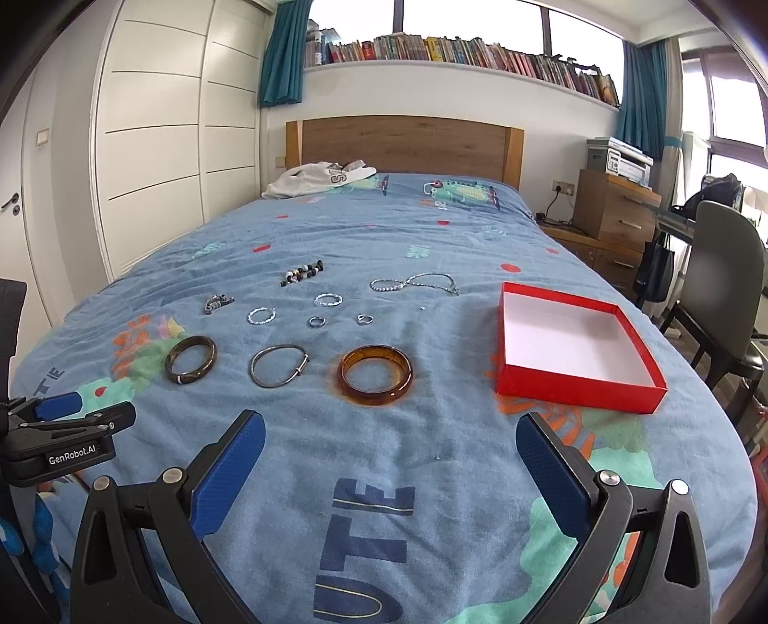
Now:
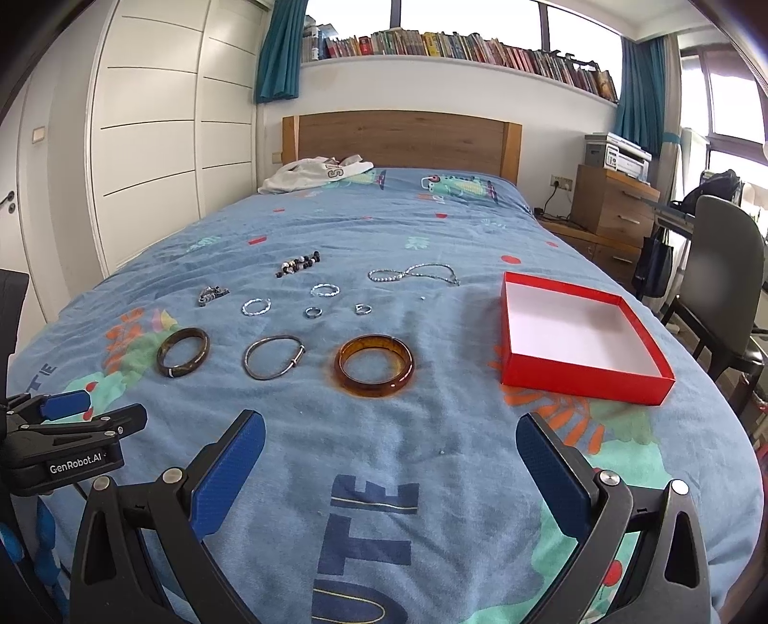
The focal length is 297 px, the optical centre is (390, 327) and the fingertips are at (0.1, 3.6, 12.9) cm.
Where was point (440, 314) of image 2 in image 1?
[439, 324]
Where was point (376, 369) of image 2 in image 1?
[377, 378]
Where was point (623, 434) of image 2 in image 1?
[614, 441]
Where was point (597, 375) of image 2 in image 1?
[590, 385]
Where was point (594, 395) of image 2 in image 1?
[587, 404]
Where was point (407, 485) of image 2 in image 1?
[404, 488]
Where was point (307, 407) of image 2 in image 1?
[311, 414]
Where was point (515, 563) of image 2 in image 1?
[504, 563]
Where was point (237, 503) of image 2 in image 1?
[242, 503]
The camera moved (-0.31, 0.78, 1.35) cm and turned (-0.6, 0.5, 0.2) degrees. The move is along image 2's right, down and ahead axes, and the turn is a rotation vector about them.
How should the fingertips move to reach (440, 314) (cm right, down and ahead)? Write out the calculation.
Match in image 1: (439, 324)
Lens distortion: small
Without the rotation = (439, 324) rotated by (0.6, -0.5, -0.2) degrees = (436, 321)
Parallax in y = 321 - 314 = 7 px, too small to triangulate
Estimated depth ~ 36.0 cm
Right of the camera = (x - centre x) * depth / focal length = (440 - 390) * 36.0 / 297 = 6.1 cm
Down from the camera = (y - centre y) * depth / focal length = (314 - 327) * 36.0 / 297 = -1.6 cm
From the fingertips = (right, down, depth) - fingertips = (6.1, -1.6, 36.0) - (0.1, 3.6, 12.9) = (6.0, -5.2, 23.1) cm
If I closed now, would that point be between the fingertips? no
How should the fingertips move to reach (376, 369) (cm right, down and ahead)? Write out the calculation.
Match in image 1: (377, 378)
Lens distortion: small
Without the rotation = (377, 378) rotated by (0.6, -0.5, -0.2) degrees = (375, 375)
Parallax in y = 375 - 369 = 6 px, too small to triangulate
Estimated depth ~ 28.1 cm
Right of the camera = (x - centre x) * depth / focal length = (376 - 390) * 28.1 / 297 = -1.3 cm
Down from the camera = (y - centre y) * depth / focal length = (369 - 327) * 28.1 / 297 = 4.0 cm
From the fingertips = (right, down, depth) - fingertips = (-1.3, 4.0, 28.1) - (0.1, 3.6, 12.9) = (-1.4, 0.4, 15.2) cm
If I closed now, would that point be between the fingertips? no
